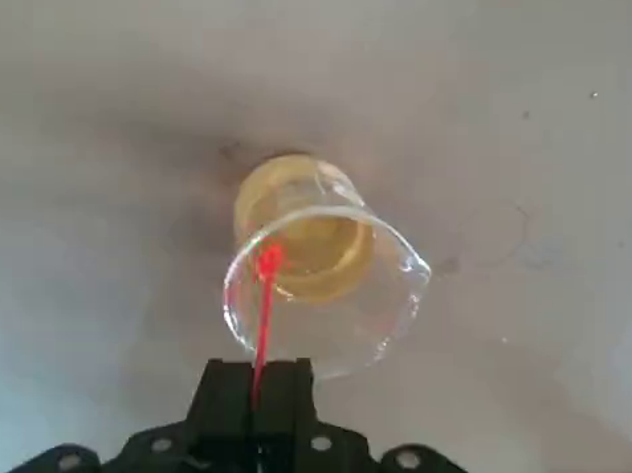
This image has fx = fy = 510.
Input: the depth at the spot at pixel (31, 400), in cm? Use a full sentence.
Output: The spot at pixel (31, 400) appears at a camera distance of 31.6 centimetres.
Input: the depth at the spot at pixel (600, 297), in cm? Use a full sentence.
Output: The spot at pixel (600, 297) appears at a camera distance of 33.8 centimetres.
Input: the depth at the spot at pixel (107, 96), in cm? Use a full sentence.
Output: The spot at pixel (107, 96) appears at a camera distance of 24.8 centimetres.
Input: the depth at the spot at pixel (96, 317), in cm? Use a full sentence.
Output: The spot at pixel (96, 317) appears at a camera distance of 29.7 centimetres.
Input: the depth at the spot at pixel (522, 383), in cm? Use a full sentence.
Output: The spot at pixel (522, 383) appears at a camera distance of 36.0 centimetres.
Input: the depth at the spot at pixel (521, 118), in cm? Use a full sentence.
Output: The spot at pixel (521, 118) appears at a camera distance of 28.1 centimetres.
